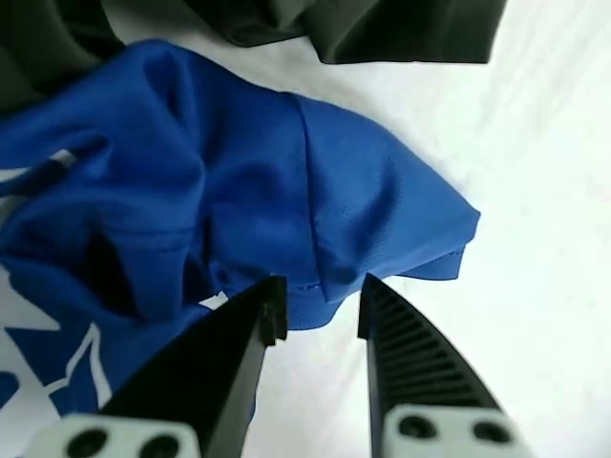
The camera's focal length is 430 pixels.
In the depth comparison of point (174, 101) and point (88, 63), the closer one is point (88, 63).
The camera sees point (333, 347) at a depth of 8 inches.
Point (263, 162) has a depth from the camera of 5 inches.
Of the two, point (195, 260) and point (280, 348), the farther is point (280, 348).
Relative to the camera, point (587, 74) sits at a depth of 6 inches.
distance from point (280, 348) to point (195, 260) is roughly 3 inches
The segment joining point (174, 101) and point (587, 74) has a length of 5 inches.
